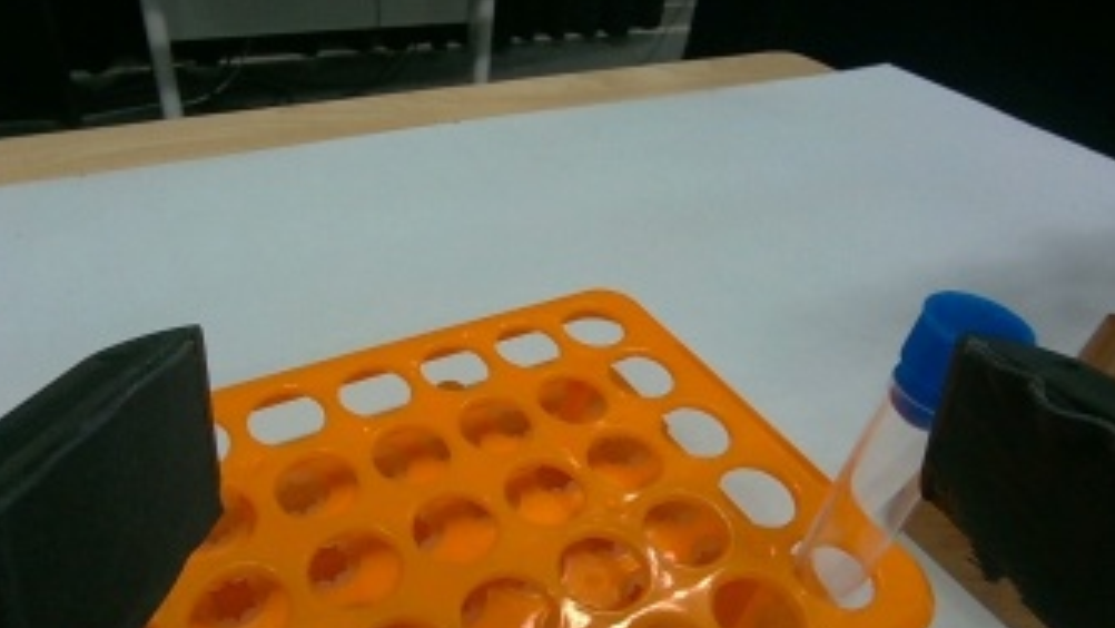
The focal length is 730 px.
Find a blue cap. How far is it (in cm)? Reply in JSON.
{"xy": [959, 315], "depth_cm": 10.3}
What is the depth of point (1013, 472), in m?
0.070
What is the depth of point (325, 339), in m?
0.270
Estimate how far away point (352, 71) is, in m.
2.095
